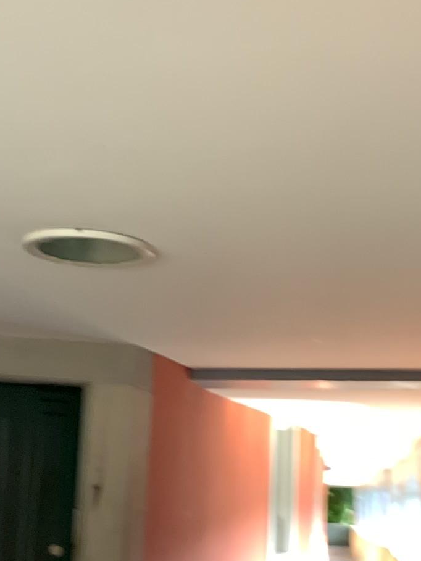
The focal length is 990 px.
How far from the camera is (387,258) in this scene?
2.97 meters

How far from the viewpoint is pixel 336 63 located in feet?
5.71

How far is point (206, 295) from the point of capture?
359cm

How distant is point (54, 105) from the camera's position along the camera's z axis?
6.52 ft

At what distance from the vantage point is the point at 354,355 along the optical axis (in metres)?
4.66

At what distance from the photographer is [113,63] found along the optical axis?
180 centimetres

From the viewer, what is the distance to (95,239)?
2900 millimetres

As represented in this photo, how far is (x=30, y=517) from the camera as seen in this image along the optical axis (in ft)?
15.2

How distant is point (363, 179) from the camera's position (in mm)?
2300

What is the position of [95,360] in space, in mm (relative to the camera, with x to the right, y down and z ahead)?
(-542, 377, 4711)
